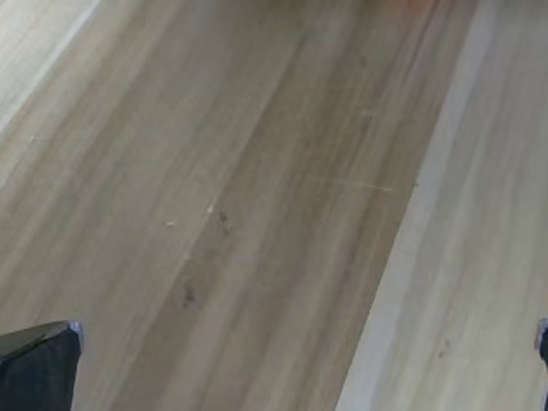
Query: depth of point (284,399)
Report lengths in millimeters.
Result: 186
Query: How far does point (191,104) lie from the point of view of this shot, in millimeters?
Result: 244
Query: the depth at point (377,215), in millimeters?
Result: 222
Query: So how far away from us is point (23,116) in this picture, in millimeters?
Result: 238
